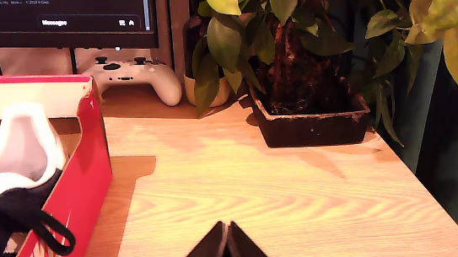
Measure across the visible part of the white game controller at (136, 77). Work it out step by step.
True span ≈ 13.9 cm
Edges: (89, 68), (180, 86)
Apparent span = √((180 − 89)² + (86 − 68)²) = 93 px
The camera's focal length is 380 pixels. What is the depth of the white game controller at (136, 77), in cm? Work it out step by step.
Depth = focal length × true span / apparent span = 380 × 13.9 / 93 = 56.8 cm
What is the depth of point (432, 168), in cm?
59.5
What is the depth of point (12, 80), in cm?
34.2
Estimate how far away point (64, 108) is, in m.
0.332
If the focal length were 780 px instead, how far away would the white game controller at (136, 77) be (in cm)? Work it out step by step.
Depth = focal length × true span / apparent span = 780 × 13.9 / 93 = 116.6 cm
